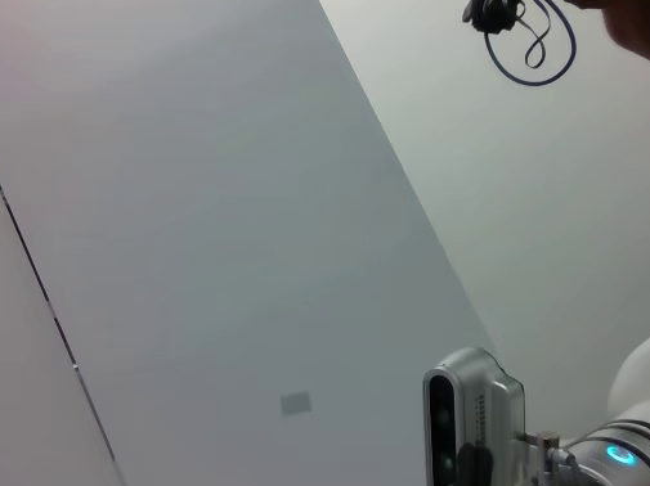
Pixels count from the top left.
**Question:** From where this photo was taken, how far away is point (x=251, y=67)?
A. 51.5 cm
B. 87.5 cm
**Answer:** B.

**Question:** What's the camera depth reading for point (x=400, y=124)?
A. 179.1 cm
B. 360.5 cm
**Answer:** A.

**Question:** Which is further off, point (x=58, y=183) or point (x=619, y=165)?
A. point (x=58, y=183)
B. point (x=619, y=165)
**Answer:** B.

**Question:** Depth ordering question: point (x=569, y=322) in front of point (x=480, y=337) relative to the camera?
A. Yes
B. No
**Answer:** B.

